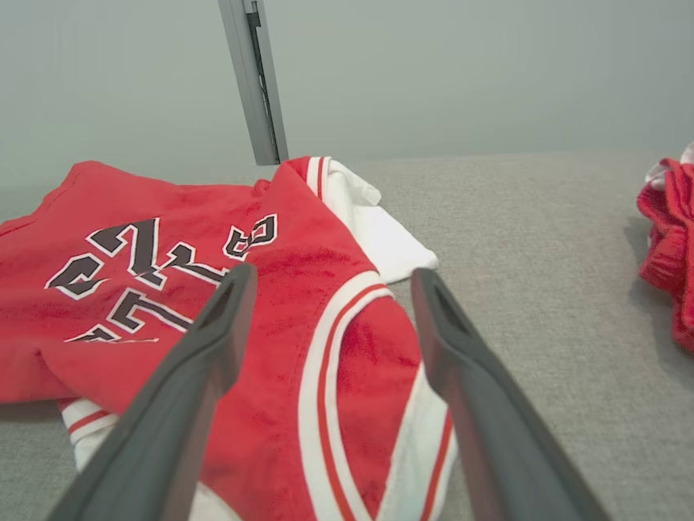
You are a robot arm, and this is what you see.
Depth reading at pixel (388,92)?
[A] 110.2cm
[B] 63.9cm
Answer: B
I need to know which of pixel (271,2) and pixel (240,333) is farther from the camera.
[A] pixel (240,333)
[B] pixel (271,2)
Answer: B
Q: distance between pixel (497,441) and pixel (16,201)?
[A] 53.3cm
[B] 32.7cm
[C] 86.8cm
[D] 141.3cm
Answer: A
